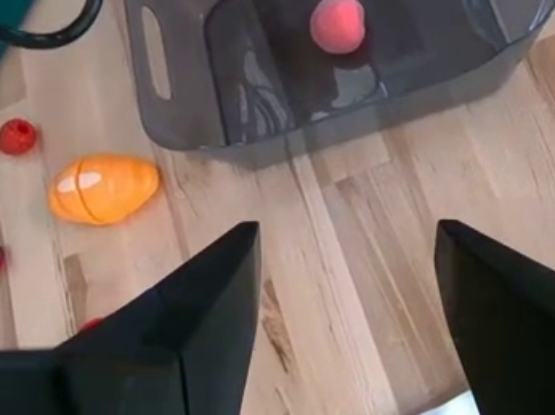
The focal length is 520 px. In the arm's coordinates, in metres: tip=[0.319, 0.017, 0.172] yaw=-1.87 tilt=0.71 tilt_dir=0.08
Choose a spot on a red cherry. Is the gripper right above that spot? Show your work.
Red cherry: pixel (18, 133)
Going straight down, the gripper lands at: (427, 282)
Offset right in the image ~ -0.263 m
Offset up in the image ~ 0.098 m
Image right, in the arm's axes = (cos(yaw), sin(yaw)) = (cos(-1.87), sin(-1.87)) = (-0.295, -0.956)
Image up, in the arm's axes = (-sin(yaw), cos(yaw)) = (0.956, -0.295)
Move = offset right * image right + offset up * image up = -0.263 * (-0.295, -0.956) + 0.098 * (0.956, -0.295) = (0.171, 0.223) m
New position = tip + move = (0.319, 0.017) + (0.171, 0.223) = (0.490, 0.240) m
Length of the move = sqrt(0.171**2 + 0.223**2) = 0.281 m
Lined up (within 0.02 m)? 0.281 >= 0.02, so no
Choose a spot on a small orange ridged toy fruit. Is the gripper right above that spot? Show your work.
Small orange ridged toy fruit: pixel (108, 183)
Going straight down, the gripper lands at: (427, 282)
Offset right in the image ~ -0.180 m
Offset up in the image ~ 0.057 m
Image right, in the arm's axes = (cos(yaw), sin(yaw)) = (cos(-1.87), sin(-1.87)) = (-0.295, -0.956)
Image up, in the arm's axes = (-sin(yaw), cos(yaw)) = (0.956, -0.295)
Move = offset right * image right + offset up * image up = -0.180 * (-0.295, -0.956) + 0.057 * (0.956, -0.295) = (0.108, 0.155) m
New position = tip + move = (0.319, 0.017) + (0.108, 0.155) = (0.427, 0.172) m
Length of the move = sqrt(0.108**2 + 0.155**2) = 0.189 m
Lined up (within 0.02 m)? 0.189 >= 0.02, so no
